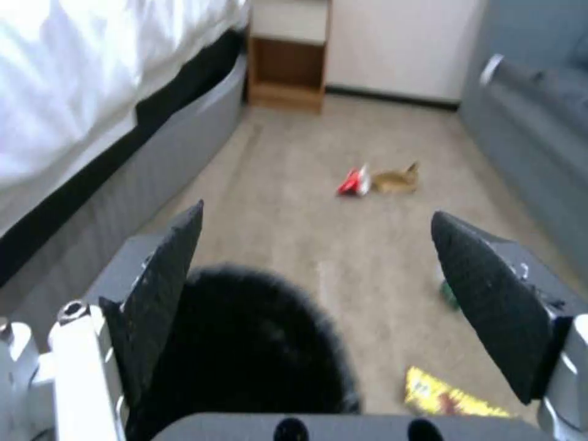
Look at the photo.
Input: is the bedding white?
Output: Yes, it's white
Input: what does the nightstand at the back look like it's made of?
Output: Wood, or a wood-look laminate
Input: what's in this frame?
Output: A gripper's view of a bedroom with a round black bin, a few bits of litter on a beige carpet, a bed on the left and a grey sofa-like piece on the right.
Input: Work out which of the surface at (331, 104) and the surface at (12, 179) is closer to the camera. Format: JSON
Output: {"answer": "surface at (12, 179)"}
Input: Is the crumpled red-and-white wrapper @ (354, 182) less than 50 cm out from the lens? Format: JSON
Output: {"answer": false}
